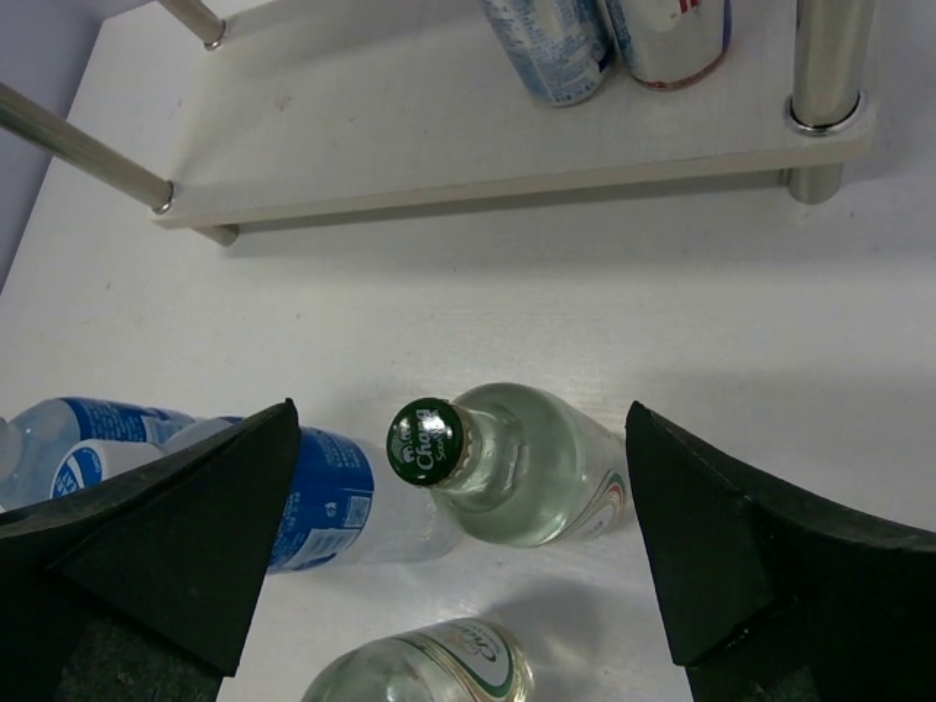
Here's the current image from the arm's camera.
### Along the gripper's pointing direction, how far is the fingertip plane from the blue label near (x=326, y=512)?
Around 17 mm.

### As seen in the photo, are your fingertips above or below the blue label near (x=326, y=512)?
Above.

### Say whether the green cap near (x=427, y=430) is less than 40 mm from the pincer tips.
Yes.

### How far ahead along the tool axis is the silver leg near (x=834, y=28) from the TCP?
Around 132 mm.

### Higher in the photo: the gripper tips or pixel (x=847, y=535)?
The gripper tips.

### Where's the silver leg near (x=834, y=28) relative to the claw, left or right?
Right.

